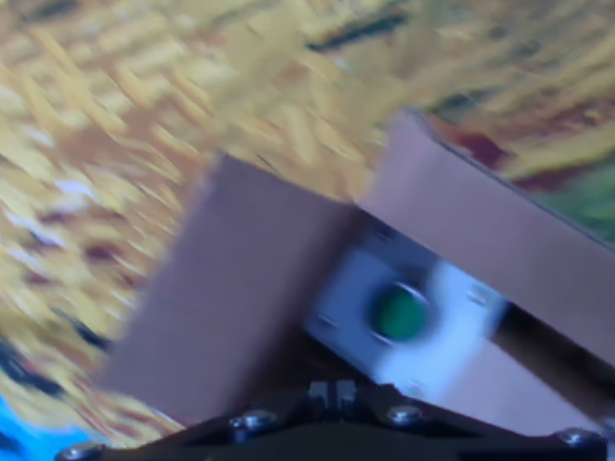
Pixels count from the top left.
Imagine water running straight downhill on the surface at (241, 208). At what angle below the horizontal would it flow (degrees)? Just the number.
31

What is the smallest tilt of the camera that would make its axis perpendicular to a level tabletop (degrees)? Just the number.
15

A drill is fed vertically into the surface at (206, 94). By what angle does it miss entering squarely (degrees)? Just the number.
0

